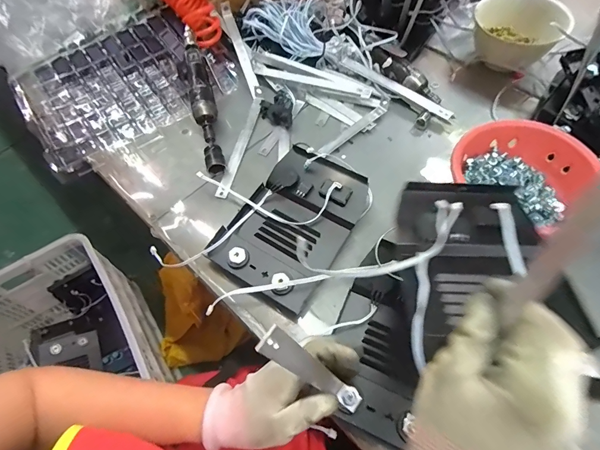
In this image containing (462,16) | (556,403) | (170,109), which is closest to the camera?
(556,403)

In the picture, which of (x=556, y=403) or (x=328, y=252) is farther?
(x=328, y=252)

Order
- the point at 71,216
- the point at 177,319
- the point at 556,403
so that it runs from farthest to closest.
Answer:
the point at 71,216
the point at 177,319
the point at 556,403

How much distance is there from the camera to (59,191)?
6.132ft

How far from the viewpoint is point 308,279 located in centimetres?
42.7

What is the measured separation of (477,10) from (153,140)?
2.030 feet

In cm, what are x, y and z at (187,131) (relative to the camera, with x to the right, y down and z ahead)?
(-20.1, -16.5, 61.6)

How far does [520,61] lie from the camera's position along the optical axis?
1.986 feet

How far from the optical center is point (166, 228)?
53.4cm

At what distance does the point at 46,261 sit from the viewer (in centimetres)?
102.3

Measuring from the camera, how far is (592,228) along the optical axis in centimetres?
50.9

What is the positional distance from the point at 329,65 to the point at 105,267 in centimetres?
85.9

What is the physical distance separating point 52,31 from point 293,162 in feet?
1.983

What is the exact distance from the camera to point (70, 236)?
1.021 meters

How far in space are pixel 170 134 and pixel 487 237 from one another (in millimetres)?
520

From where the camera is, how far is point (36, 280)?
41.38 inches

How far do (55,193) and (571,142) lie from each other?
2.206m

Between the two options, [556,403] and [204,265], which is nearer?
[556,403]

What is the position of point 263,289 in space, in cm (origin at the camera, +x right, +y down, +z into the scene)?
(-4.5, 8.0, 43.2)

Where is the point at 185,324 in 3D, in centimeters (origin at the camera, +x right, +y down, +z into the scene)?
(-38.0, 32.9, 114.1)

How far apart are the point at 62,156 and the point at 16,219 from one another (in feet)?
5.638

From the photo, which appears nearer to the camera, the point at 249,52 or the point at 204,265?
the point at 204,265

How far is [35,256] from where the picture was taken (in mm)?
1004
